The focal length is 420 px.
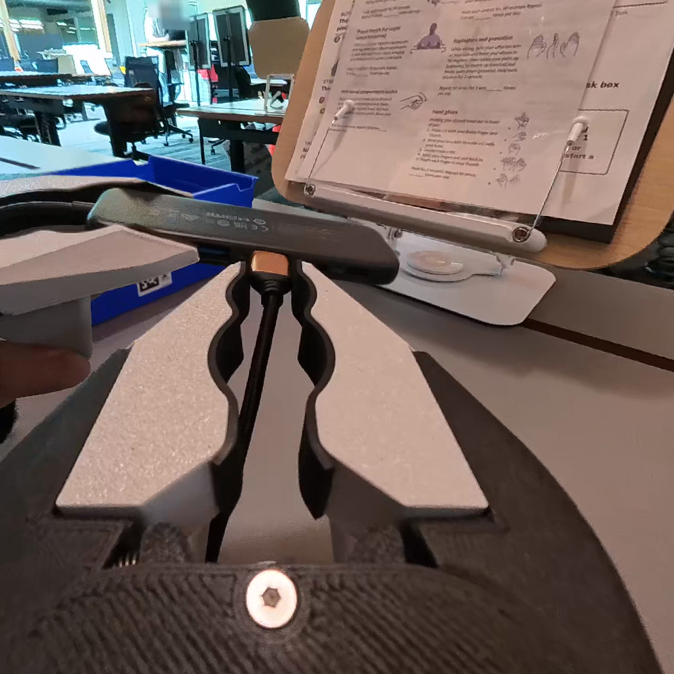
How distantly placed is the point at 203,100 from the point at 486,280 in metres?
4.947

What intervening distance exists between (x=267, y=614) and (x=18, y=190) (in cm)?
17.7

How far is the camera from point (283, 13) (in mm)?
1652

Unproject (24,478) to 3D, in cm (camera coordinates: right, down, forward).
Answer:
(-5.0, 2.2, 6.2)

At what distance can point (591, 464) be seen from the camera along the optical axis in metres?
0.296

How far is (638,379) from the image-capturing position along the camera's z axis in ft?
1.226

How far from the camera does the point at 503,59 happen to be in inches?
13.73

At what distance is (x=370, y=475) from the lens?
71 mm

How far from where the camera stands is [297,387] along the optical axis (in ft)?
1.070

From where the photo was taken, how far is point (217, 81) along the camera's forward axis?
12.409 feet

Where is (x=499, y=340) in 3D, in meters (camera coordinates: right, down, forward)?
(0.137, -0.001, 0.404)

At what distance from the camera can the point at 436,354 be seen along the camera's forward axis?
380mm

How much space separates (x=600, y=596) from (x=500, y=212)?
0.327 metres

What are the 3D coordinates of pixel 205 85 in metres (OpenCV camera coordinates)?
(-1.505, -2.846, 4.335)

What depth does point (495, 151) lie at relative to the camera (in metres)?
0.350

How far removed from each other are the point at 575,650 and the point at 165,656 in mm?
47
